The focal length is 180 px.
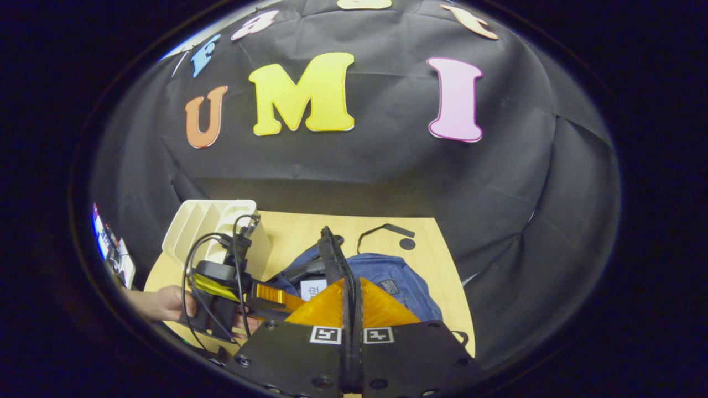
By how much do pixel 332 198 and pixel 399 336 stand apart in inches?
24.64

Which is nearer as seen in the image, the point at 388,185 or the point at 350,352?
the point at 350,352

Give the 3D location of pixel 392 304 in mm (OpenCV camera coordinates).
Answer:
(26, 62, 99)

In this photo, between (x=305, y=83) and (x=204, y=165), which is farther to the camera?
(x=204, y=165)

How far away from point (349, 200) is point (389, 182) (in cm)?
16.7

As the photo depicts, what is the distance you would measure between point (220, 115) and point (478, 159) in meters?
0.961

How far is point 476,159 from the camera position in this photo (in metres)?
0.463

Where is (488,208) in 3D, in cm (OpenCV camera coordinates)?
(53.0, -3.5, 55.7)

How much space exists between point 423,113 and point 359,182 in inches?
12.83

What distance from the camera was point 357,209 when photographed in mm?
701

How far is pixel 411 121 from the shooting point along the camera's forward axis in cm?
43.5

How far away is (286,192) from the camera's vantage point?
2.202ft

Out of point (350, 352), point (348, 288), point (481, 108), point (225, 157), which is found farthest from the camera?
point (225, 157)

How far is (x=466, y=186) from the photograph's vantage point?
1.776ft

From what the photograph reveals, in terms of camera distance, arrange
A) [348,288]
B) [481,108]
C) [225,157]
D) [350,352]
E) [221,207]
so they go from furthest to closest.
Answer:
[225,157]
[221,207]
[481,108]
[348,288]
[350,352]

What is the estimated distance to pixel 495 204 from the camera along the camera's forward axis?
537 mm

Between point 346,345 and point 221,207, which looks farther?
point 221,207

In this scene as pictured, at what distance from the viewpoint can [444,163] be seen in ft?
1.656

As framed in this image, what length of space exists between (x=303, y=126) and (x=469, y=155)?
53.7cm

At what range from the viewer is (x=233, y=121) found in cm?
49.7

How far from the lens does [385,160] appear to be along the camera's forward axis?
0.532 metres

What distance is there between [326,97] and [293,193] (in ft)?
1.348

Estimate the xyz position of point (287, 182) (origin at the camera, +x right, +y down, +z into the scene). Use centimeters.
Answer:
(-23.5, -14.1, 63.6)
